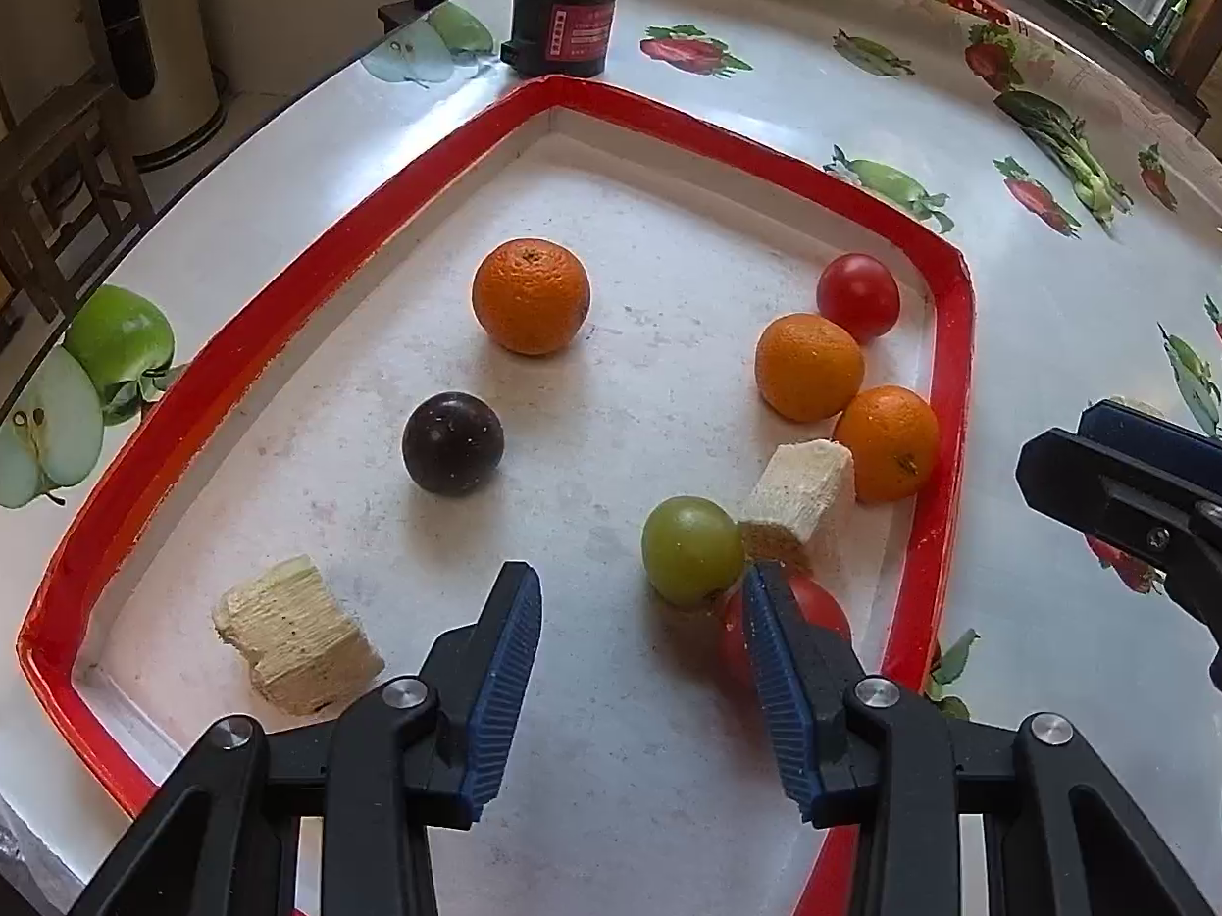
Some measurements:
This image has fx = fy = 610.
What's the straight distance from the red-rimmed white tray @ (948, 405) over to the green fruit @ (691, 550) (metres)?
About 0.109 metres
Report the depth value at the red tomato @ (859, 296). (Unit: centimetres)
About 20.2 centimetres
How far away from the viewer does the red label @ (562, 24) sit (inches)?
About 10.6 inches
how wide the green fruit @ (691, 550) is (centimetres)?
About 2.5 centimetres
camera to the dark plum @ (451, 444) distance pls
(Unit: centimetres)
About 14.6 centimetres
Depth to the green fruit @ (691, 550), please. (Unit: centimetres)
About 14.4 centimetres
